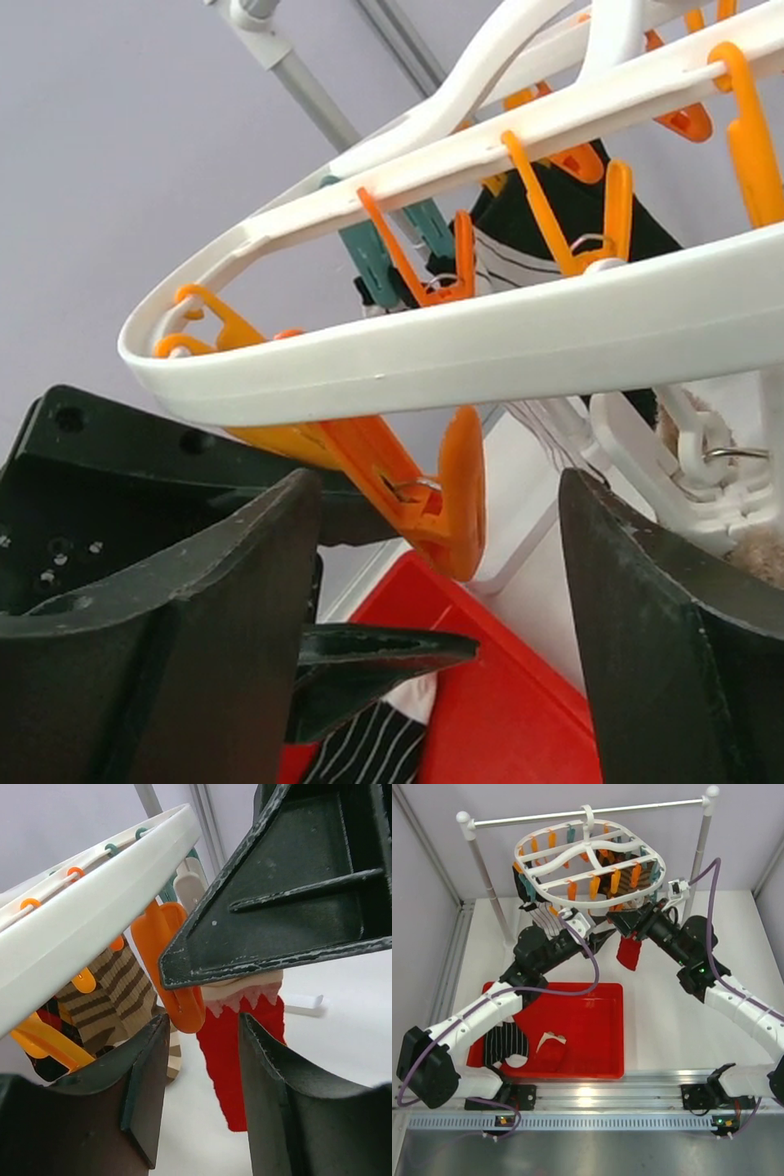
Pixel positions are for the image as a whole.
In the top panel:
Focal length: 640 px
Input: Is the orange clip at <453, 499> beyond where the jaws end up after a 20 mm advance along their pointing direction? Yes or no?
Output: No.
